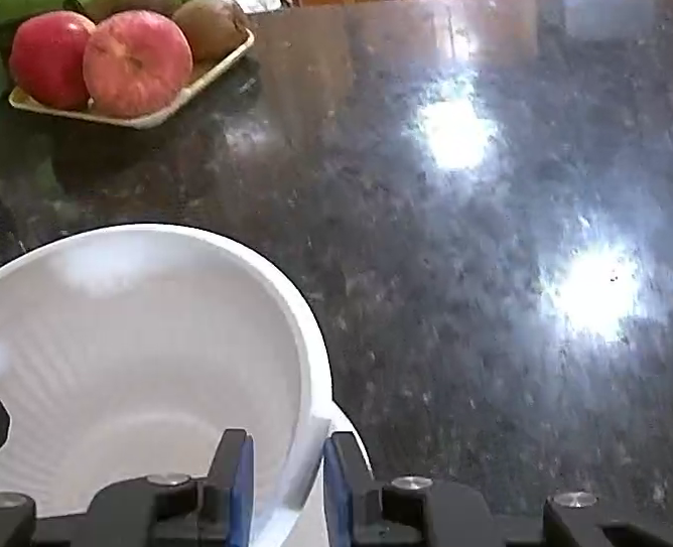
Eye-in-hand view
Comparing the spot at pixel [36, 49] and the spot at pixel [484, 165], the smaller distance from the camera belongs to the spot at pixel [484, 165].
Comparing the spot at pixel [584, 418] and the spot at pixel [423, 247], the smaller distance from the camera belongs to the spot at pixel [584, 418].
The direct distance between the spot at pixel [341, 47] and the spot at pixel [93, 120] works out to 20.0 centimetres.
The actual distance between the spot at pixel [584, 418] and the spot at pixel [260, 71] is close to 37.9 centimetres.
